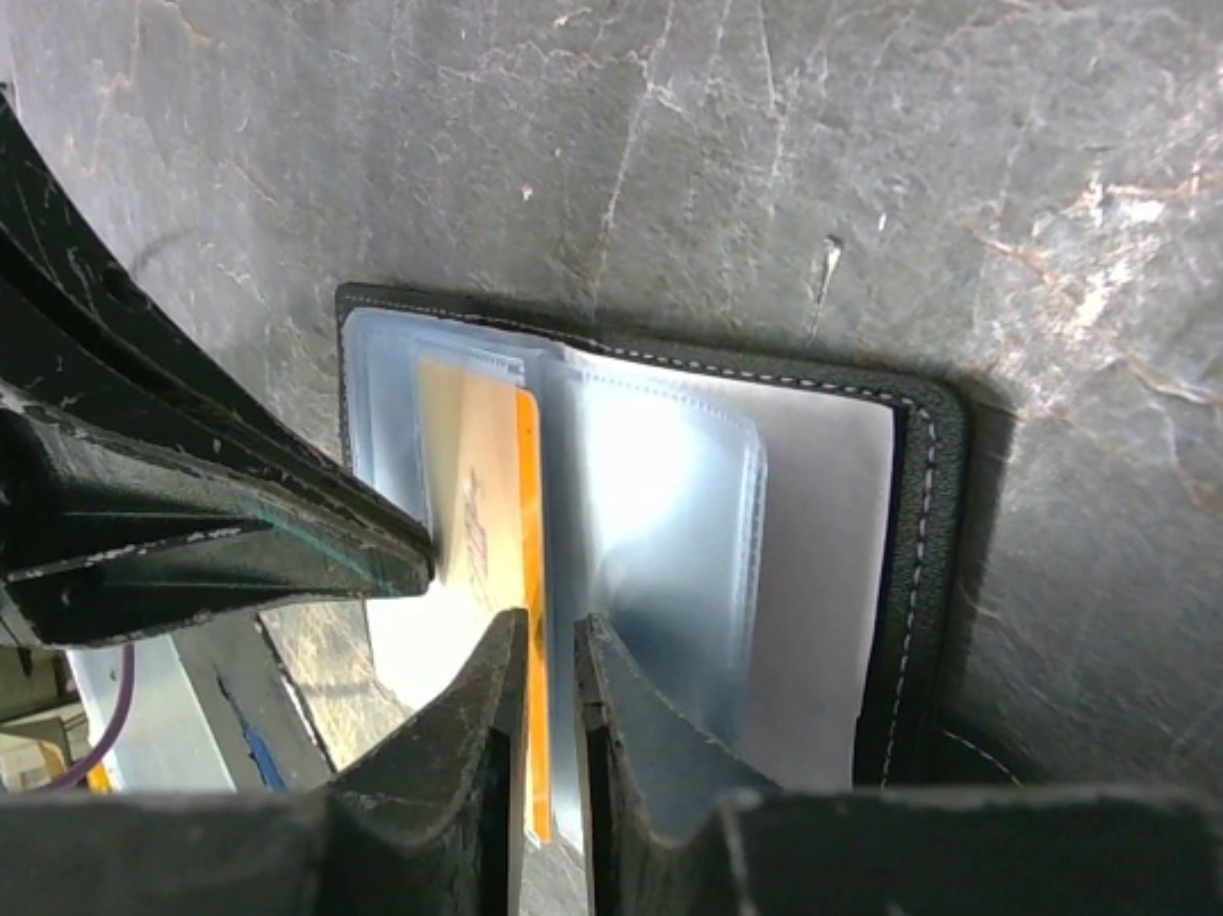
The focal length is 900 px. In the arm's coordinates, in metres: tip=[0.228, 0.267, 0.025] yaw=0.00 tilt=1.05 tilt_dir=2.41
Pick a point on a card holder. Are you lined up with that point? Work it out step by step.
Card holder: pixel (862, 447)
Spot straight below the gripper: (620, 609)
Offset right in the picture ≈ 0.051 m
Offset up in the picture ≈ 0.036 m
Picture right, in the arm's axes = (cos(yaw), sin(yaw)) = (cos(0.00), sin(0.00)) = (1.000, 0.000)
Picture up, in the arm's axes = (-sin(yaw), cos(yaw)) = (0.000, 1.000)
Move = offset right · picture right + offset up · picture up = 0.051 · (1.000, 0.000) + 0.036 · (0.000, 1.000) = (0.051, 0.036) m
Goal = tip + move = (0.228, 0.267) + (0.051, 0.036) = (0.279, 0.303) m
Distance to move = √(0.051² + 0.036²) = 0.062 m
Lined up (within 0.02 m)? 0.062 ≥ 0.02, so no
